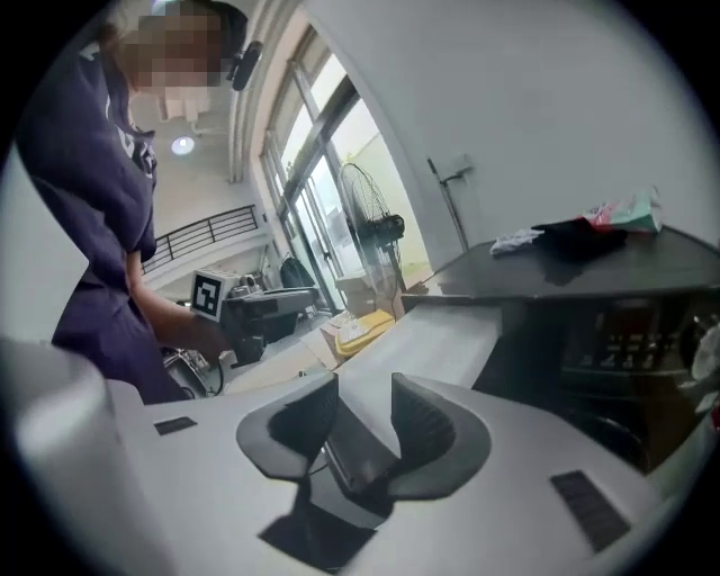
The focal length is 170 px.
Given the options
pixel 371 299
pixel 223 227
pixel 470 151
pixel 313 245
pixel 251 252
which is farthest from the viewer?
pixel 251 252

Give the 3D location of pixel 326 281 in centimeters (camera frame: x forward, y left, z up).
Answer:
(331.8, 71.9, 14.5)

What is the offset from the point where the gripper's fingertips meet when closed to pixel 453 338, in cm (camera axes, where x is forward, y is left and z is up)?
(10.5, -13.1, -1.4)

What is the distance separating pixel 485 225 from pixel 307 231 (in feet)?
9.869

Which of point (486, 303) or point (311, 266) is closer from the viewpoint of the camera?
point (486, 303)

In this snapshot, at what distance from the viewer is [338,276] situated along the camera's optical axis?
2.818m

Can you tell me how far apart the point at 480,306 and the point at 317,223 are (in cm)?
284.3

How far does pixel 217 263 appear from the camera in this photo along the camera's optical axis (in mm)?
3999

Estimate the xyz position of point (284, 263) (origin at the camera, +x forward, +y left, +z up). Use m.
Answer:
(3.252, 1.607, 0.516)

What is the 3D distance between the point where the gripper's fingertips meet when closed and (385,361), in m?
0.135

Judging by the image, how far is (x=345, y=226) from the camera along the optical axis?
216.7 centimetres

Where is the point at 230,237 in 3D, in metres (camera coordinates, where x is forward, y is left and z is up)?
(3.921, 3.708, 1.430)

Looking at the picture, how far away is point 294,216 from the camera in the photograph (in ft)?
10.381

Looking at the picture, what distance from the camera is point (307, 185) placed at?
2.457 m

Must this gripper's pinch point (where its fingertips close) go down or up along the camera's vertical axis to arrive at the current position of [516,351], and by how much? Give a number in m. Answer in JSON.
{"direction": "down", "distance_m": 0.032}

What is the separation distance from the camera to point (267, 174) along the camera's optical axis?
349.6cm

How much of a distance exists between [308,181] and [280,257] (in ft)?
7.005

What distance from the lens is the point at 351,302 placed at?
1.675m

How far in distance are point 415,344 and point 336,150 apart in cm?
236.2

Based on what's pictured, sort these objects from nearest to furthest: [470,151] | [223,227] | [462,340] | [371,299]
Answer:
1. [462,340]
2. [470,151]
3. [371,299]
4. [223,227]

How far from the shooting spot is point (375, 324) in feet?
3.426

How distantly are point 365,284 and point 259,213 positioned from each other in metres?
4.447

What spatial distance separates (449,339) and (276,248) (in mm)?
4565

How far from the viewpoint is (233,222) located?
4.000 m

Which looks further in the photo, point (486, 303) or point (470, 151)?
point (470, 151)

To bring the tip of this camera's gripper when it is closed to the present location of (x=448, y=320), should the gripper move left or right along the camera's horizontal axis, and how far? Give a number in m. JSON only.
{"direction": "right", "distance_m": 0.144}

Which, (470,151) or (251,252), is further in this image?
(251,252)
